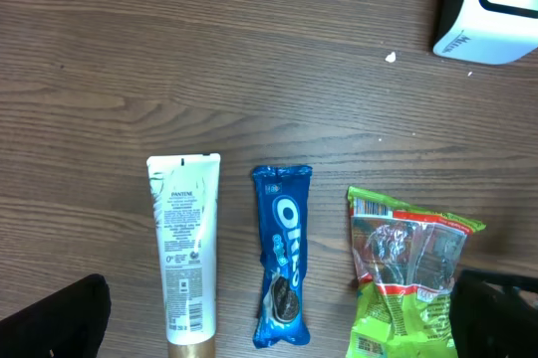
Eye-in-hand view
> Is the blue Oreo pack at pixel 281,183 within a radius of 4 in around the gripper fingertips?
no
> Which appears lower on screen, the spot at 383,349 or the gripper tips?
the spot at 383,349
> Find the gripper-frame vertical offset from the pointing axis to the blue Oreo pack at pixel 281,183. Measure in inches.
down: 3.0
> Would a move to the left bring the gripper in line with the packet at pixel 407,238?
no
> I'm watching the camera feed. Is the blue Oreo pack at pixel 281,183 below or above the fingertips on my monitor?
above
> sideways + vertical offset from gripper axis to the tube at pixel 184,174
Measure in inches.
left: 3.8, down: 2.8
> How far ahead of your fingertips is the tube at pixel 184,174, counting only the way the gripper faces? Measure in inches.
9.3
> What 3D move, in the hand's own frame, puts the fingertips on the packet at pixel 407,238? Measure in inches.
right: 5.6, down: 5.3, forward: 8.4
